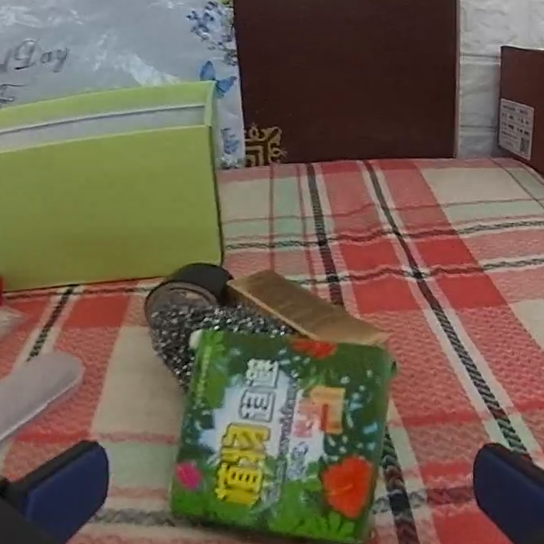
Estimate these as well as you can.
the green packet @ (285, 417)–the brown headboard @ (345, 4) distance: 42.5 cm
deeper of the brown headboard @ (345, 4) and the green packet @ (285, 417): the brown headboard
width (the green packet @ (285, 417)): 6.1 cm
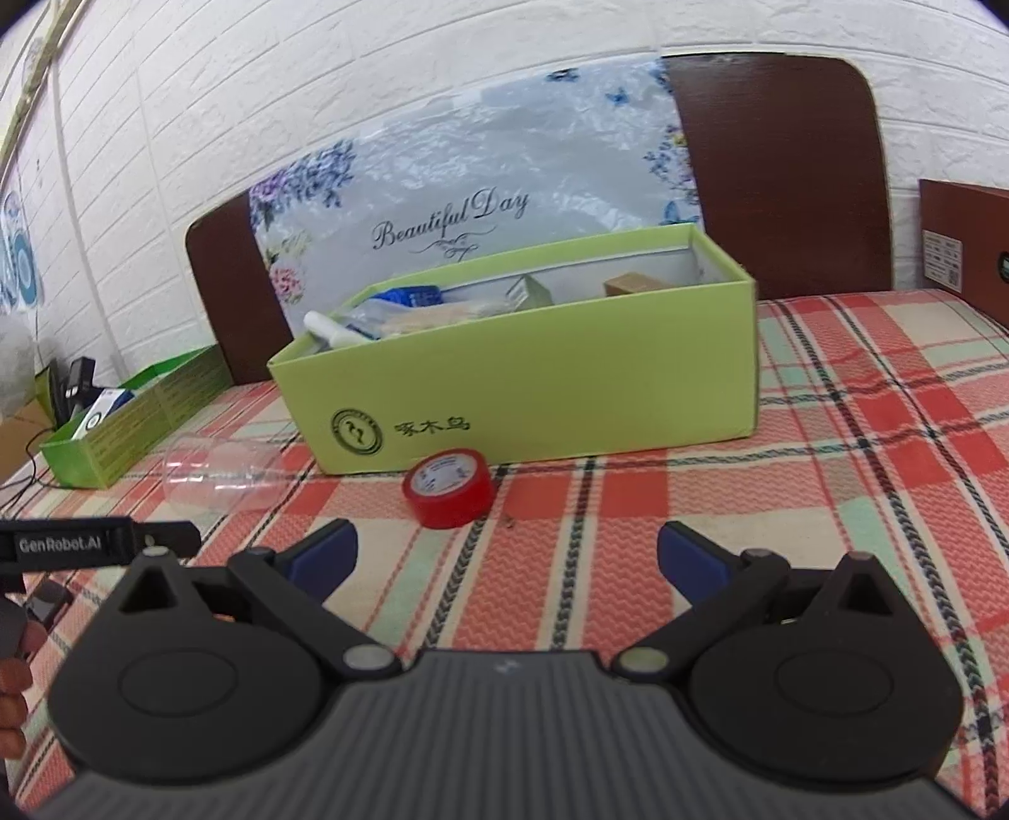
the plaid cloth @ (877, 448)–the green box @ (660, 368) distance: 12.8 cm
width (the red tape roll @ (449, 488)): 4.3 cm
